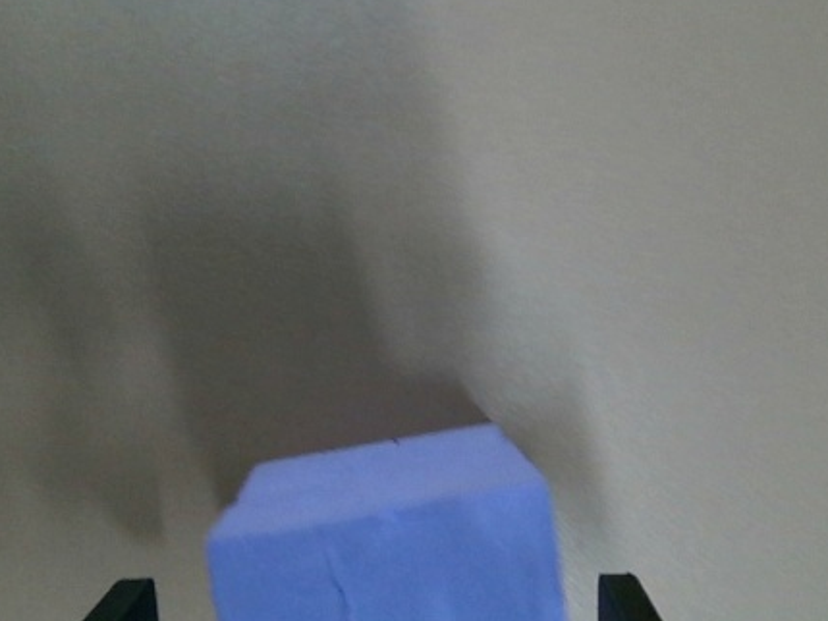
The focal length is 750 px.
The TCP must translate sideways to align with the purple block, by 0.4 centimetres to the right.
